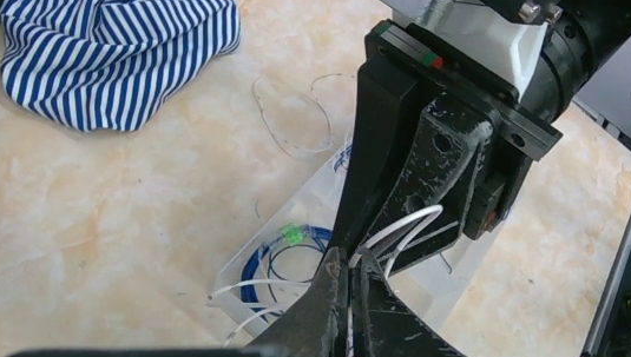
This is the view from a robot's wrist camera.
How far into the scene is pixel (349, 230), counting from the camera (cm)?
approx. 22.2 centimeters

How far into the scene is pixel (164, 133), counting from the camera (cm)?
approx. 49.7 centimeters

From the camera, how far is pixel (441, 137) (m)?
approx. 0.177 meters

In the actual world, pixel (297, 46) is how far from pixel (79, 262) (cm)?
approx. 32.3 centimeters

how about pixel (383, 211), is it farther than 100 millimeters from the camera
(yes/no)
yes

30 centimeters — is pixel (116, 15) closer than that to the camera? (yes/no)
no

